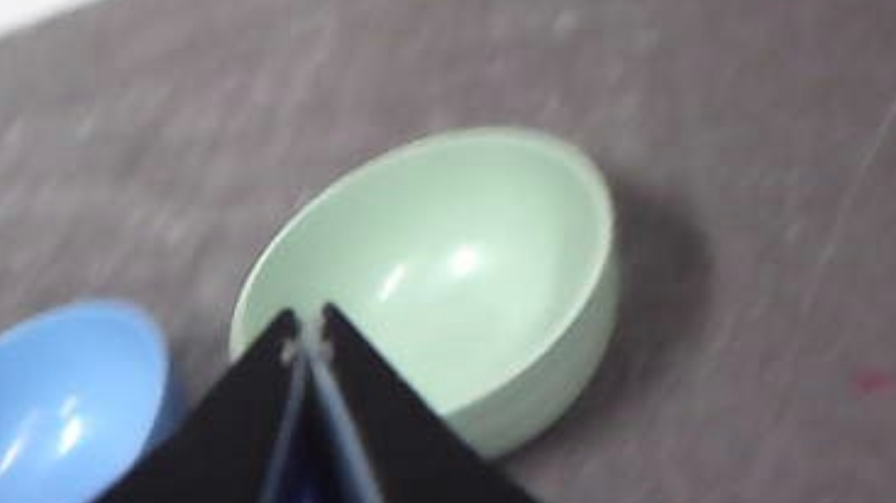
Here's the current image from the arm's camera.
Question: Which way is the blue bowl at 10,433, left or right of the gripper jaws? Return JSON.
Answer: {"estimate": "left"}

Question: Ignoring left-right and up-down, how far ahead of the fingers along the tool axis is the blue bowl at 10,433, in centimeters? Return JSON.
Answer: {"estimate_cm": 26.5}

